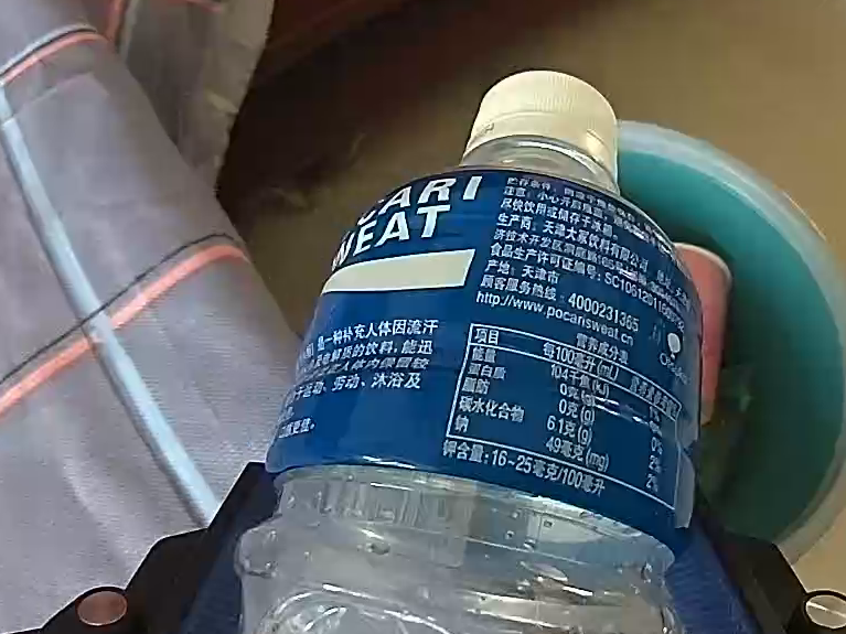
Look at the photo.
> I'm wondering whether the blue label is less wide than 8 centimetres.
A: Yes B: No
A
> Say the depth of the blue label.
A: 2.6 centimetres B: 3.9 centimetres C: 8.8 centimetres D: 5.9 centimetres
C
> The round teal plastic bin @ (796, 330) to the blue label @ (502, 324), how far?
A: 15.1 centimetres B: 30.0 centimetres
B
